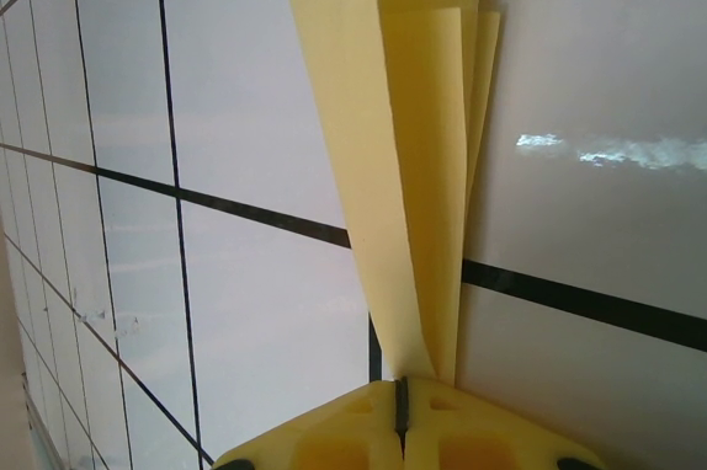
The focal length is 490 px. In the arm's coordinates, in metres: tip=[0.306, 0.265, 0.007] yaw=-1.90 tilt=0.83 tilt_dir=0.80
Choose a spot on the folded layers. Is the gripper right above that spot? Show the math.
Folded layers: pixel (419, 174)
Going straight down, the gripper lands at: (417, 401)
Offset right in the picture ≈ 0.010 m
Offset up in the picture ≈ 0.045 m
Picture right, in the arm's axes = (cos(yaw), sin(yaw)) = (cos(-1.90), sin(-1.90)) = (-0.323, -0.946)
Picture up, in the arm's axes = (-sin(yaw), cos(yaw)) = (0.946, -0.323)
Move = offset right × picture right + offset up × picture up = 0.010 × (-0.323, -0.946) + 0.045 × (0.946, -0.323) = (0.039, -0.024) m
Target = tip + move = (0.306, 0.265) + (0.039, -0.024) = (0.345, 0.241) m
Length of the move = √(0.039² + (-0.024)²) = 0.046 m
Lined up (within 0.02 m)? 0.046 ≥ 0.02, so no
